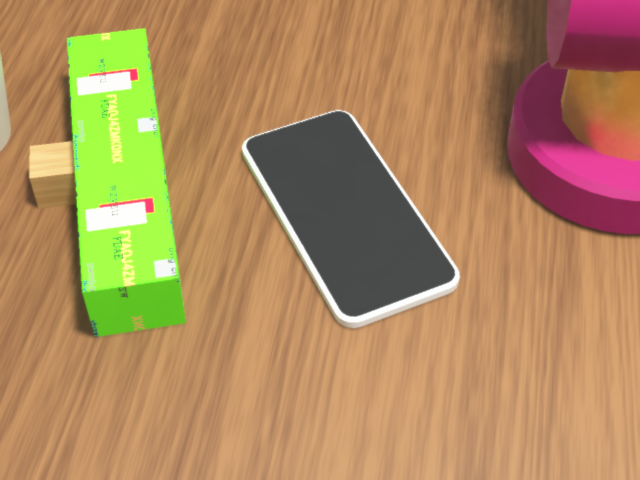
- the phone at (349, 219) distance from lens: 59.5 centimetres
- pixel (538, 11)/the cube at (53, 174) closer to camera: the cube at (53, 174)
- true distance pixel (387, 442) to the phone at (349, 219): 13.6 centimetres
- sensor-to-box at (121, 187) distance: 56.8 centimetres
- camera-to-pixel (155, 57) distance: 69.5 centimetres
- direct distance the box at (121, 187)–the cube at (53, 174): 5.0 centimetres
